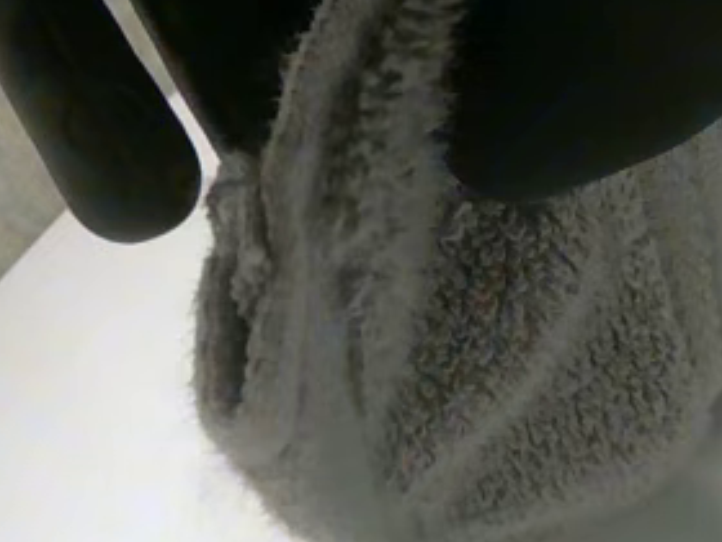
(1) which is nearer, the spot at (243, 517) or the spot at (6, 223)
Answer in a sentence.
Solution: Of the spot at (6, 223) and the spot at (243, 517), the one nearer the lens is the spot at (243, 517).
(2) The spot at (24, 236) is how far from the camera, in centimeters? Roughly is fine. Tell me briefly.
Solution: The scene depth at the spot at (24, 236) is 65 cm.
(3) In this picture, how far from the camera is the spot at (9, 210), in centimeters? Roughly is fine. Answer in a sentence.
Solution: Measured from the camera, the spot at (9, 210) is 64 cm away.
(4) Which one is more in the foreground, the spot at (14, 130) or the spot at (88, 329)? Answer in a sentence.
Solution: Comparing how far the spot at (14, 130) and the spot at (88, 329) are from the camera, the nearer is the spot at (88, 329).
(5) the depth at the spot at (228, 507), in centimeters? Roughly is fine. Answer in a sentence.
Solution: Looking through the camera, the spot at (228, 507) is about 36 cm away.
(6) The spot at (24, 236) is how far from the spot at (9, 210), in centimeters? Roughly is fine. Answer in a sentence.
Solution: Taking depth into account, the spot at (9, 210) and the spot at (24, 236) are 2 cm apart.
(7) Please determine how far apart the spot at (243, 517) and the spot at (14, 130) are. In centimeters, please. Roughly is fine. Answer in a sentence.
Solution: Taking depth into account, the spot at (243, 517) and the spot at (14, 130) are 37 cm apart.
